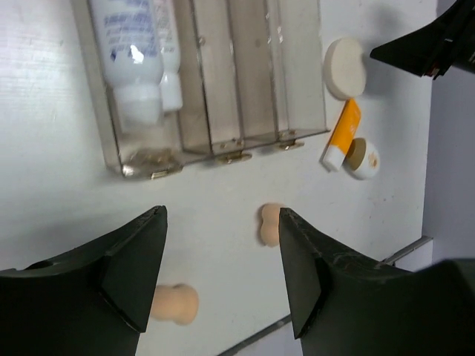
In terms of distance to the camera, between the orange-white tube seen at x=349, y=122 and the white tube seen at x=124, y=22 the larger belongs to the orange-white tube.
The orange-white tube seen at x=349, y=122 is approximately 3.3 cm in width.
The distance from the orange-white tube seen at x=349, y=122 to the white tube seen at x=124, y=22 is 35.6 cm.
